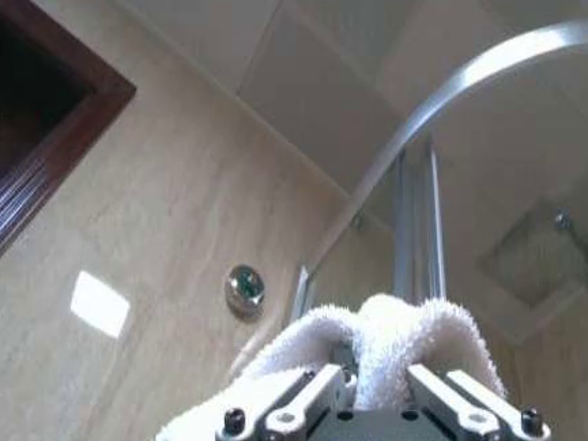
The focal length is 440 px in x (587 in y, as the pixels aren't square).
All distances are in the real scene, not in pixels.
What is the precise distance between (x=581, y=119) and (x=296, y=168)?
2.608 feet

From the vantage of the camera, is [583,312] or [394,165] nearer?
[394,165]

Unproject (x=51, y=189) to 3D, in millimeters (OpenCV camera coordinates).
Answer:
(-462, -45, 900)

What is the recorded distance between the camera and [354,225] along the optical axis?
39.25 inches

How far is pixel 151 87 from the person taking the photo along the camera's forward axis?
1.186 metres

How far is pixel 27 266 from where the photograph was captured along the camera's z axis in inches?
32.15

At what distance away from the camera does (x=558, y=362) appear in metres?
1.253

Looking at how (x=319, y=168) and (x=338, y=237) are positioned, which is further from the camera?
(x=319, y=168)

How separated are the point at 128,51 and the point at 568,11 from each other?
1112 mm

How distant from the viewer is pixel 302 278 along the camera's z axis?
1.083 m

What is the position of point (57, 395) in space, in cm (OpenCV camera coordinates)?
(-37.2, 20.8, 74.5)

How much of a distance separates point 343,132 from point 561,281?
77.3 cm

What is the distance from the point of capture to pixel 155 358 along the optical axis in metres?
0.852

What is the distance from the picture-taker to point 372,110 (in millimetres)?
1239

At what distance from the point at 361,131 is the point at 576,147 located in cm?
59.1

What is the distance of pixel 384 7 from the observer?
1.099 meters

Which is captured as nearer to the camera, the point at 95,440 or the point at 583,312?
the point at 95,440
